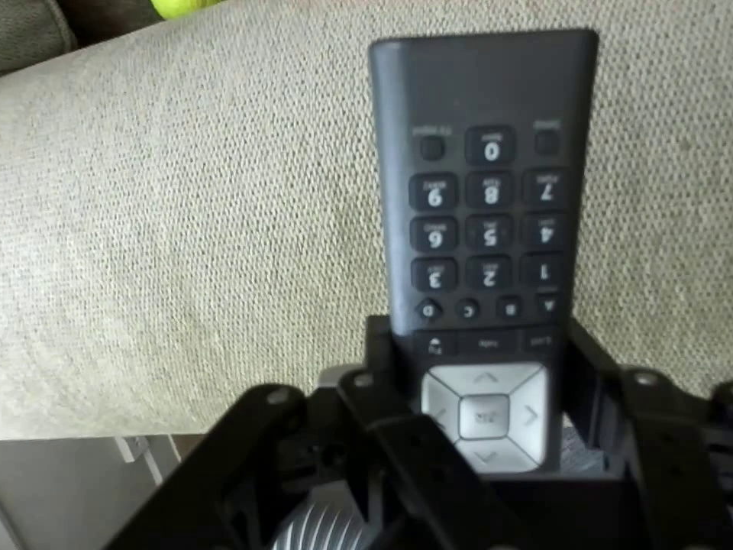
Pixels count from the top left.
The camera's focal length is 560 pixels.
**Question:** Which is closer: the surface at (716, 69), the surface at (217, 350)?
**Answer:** the surface at (716, 69)

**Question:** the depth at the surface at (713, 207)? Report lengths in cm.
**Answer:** 21.8 centimetres

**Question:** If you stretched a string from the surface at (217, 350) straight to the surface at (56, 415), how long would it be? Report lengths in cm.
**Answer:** 14.5 centimetres

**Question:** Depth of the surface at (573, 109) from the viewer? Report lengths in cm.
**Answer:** 12.2 centimetres

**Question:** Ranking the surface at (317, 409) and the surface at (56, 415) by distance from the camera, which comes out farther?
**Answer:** the surface at (56, 415)

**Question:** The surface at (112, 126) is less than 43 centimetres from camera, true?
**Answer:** yes

